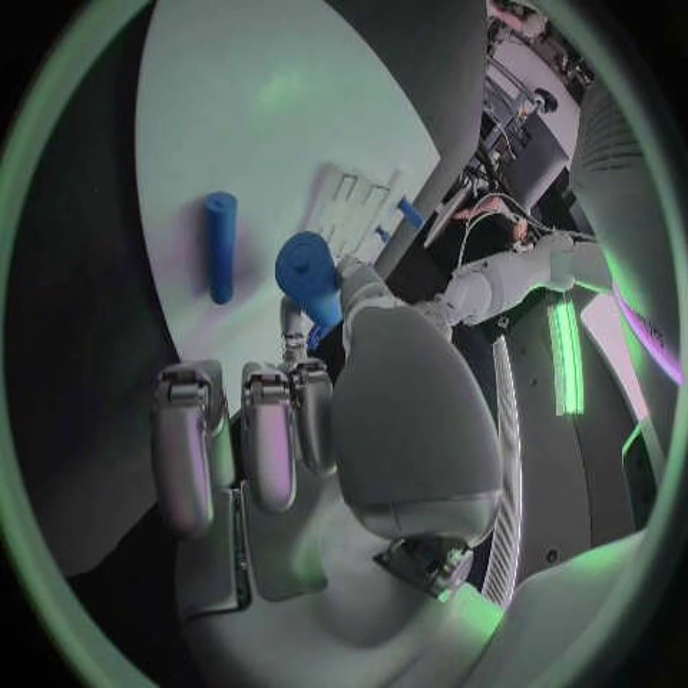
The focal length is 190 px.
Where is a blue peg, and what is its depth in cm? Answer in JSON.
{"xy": [220, 245], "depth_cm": 7.2}
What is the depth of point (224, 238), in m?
0.070
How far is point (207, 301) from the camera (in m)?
0.106
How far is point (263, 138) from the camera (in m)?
0.067
